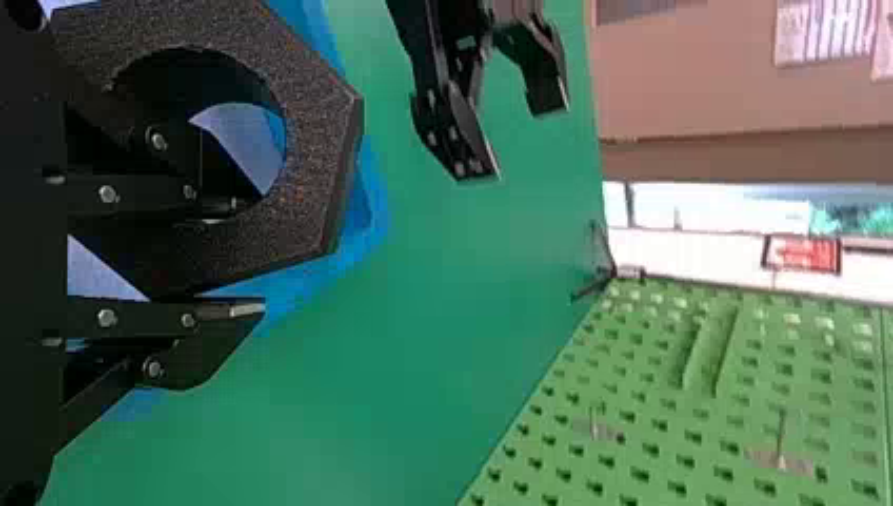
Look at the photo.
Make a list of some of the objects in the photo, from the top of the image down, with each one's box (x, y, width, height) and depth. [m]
- red sign: [762, 236, 78, 38], 1.245 m
- green pegboard: [461, 280, 432, 226], 0.782 m

